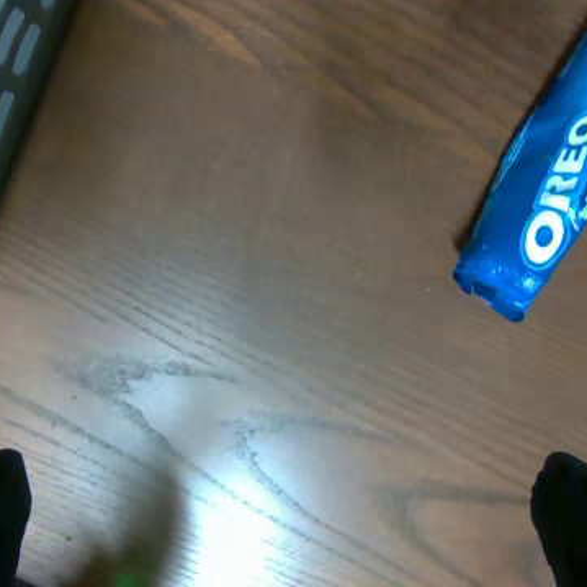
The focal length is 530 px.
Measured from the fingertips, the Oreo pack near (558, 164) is 27 centimetres away.
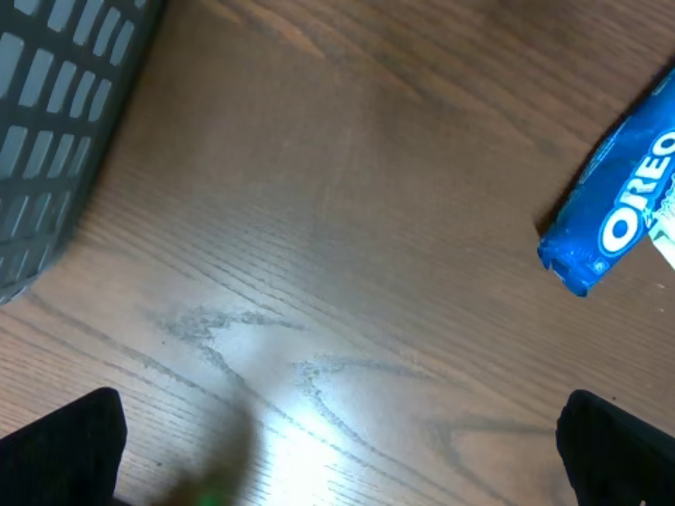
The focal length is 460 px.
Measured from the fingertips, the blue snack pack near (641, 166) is 30 centimetres away.
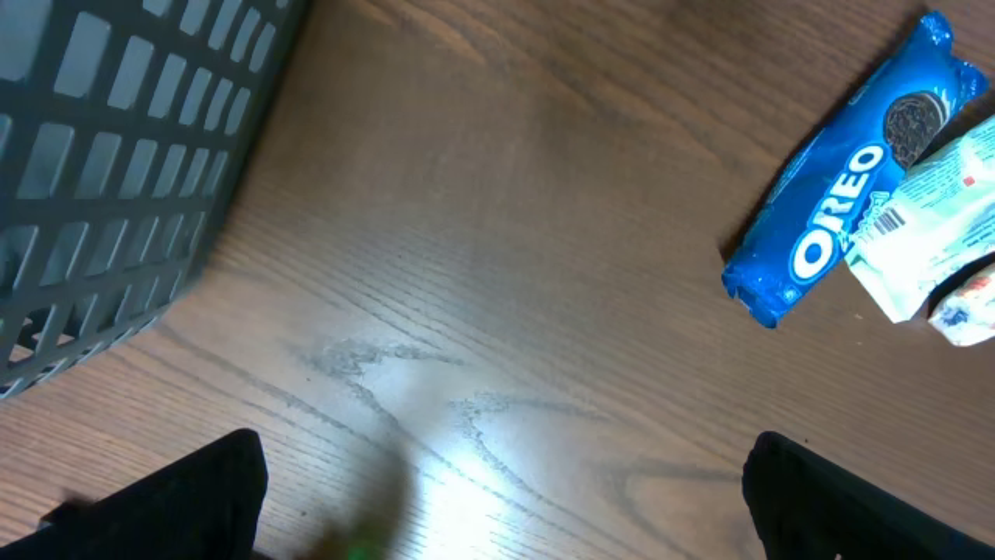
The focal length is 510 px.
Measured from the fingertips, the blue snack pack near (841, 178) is 30 centimetres away.
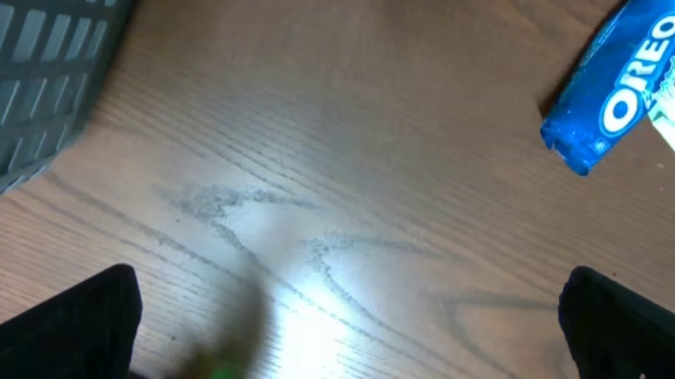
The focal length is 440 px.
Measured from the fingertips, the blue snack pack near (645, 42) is 30 centimetres away.
